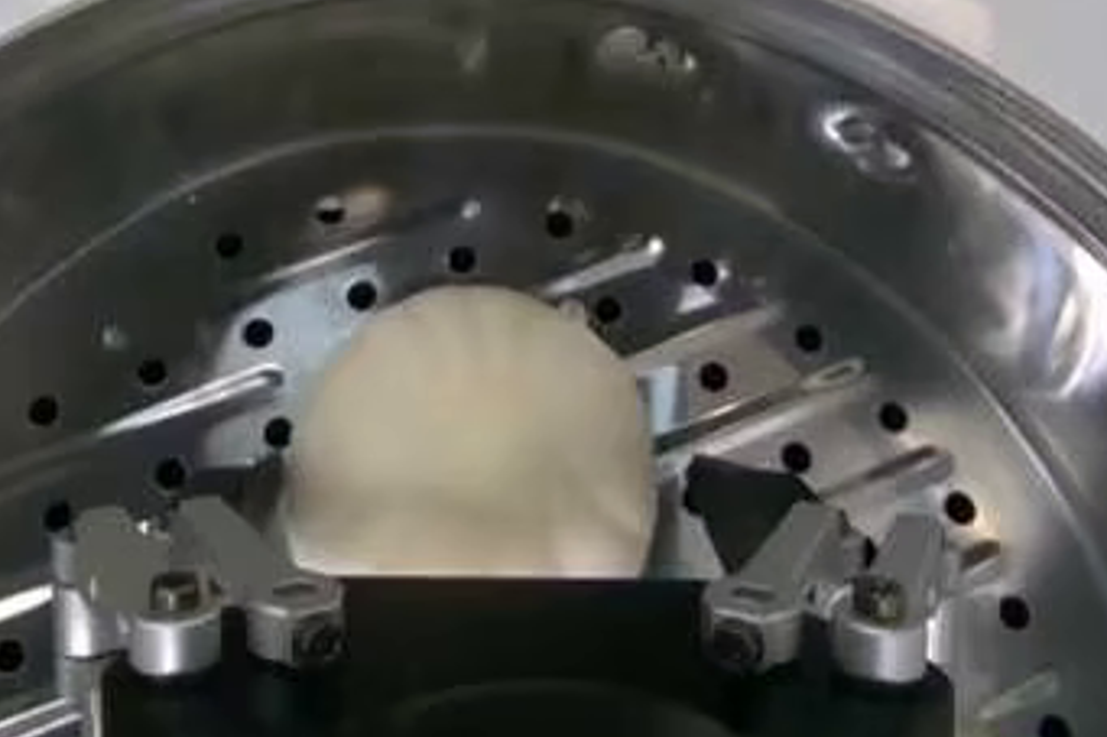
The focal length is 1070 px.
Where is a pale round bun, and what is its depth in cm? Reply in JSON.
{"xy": [469, 469], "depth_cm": 22.1}
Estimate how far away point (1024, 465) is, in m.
0.221
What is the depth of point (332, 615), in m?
0.150
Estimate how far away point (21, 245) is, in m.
0.226
